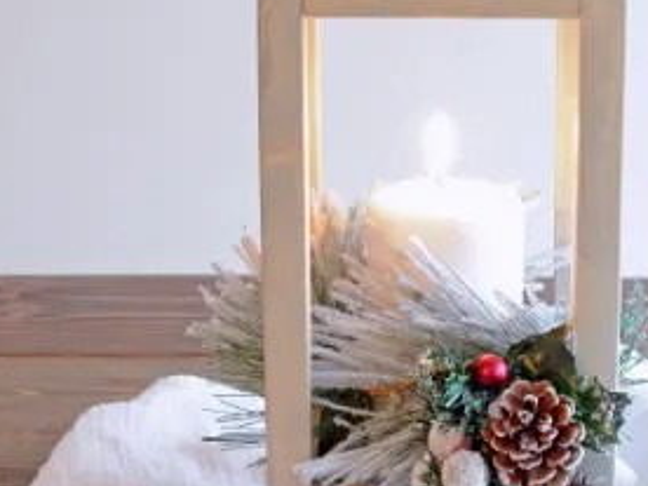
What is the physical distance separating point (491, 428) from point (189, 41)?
165 centimetres

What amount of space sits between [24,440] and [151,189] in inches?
53.5

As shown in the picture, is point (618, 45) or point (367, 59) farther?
point (367, 59)

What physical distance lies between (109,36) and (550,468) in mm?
1676

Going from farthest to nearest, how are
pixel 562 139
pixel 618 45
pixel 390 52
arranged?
pixel 390 52, pixel 562 139, pixel 618 45

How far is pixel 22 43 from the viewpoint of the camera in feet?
8.23

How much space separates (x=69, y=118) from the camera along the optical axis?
2.53m

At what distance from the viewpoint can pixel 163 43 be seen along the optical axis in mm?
2497

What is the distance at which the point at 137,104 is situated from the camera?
252 cm

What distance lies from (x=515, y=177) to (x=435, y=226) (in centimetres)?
156

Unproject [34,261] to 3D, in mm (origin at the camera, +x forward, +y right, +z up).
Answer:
(2608, -370, -24)

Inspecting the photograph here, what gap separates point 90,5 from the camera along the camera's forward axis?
2.49 m

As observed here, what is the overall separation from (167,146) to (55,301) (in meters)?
1.08

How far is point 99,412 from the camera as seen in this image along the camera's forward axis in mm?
1186

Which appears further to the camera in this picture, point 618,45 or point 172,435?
point 172,435

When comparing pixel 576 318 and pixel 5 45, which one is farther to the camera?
pixel 5 45

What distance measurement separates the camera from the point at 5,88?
2529mm

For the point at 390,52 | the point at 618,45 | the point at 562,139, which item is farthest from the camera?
the point at 390,52

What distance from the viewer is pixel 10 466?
1.17 metres

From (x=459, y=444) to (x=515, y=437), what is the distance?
0.03 metres

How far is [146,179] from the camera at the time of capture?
2558 mm

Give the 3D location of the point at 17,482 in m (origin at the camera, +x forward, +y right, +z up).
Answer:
(1.15, -0.17, -0.14)

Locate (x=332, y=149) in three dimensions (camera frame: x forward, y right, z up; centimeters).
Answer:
(254, 1, 12)
